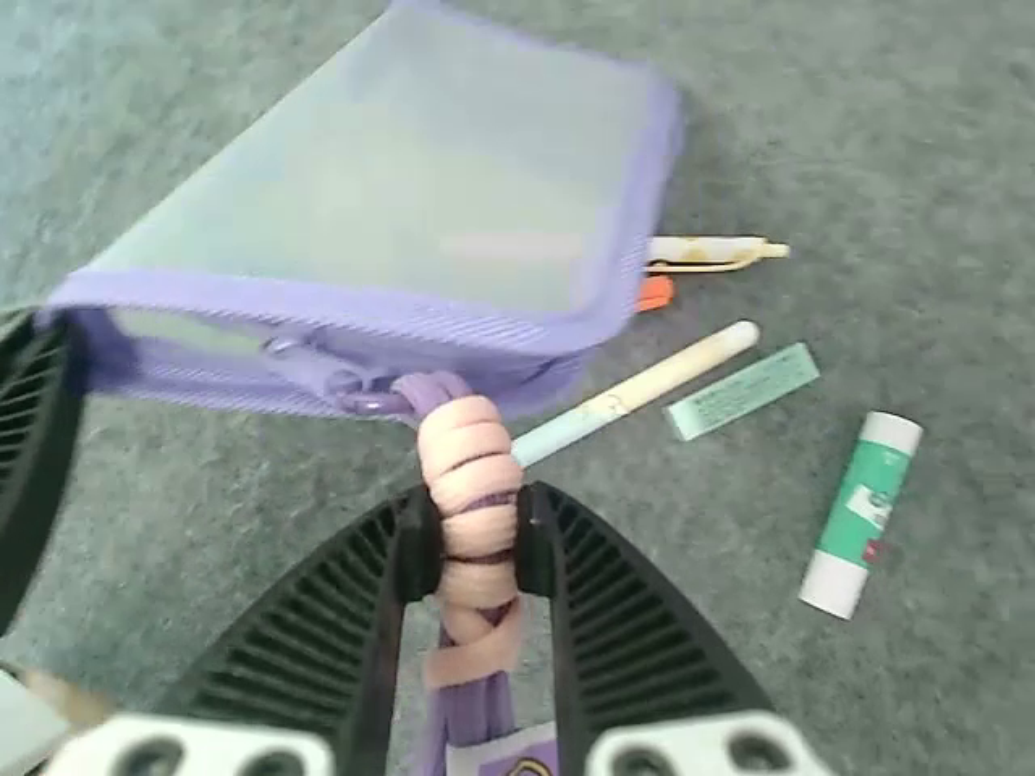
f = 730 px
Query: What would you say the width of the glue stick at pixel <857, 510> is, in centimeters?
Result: 2.1 centimeters
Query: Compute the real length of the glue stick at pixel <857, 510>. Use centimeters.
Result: 8.3 centimeters
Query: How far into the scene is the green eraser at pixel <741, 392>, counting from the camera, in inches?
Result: 12.0 inches
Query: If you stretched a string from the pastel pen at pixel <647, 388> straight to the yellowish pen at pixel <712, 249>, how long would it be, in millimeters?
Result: 64 millimeters
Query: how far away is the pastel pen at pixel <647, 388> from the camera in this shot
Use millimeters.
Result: 307 millimeters
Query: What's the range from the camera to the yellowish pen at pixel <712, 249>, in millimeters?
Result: 308 millimeters
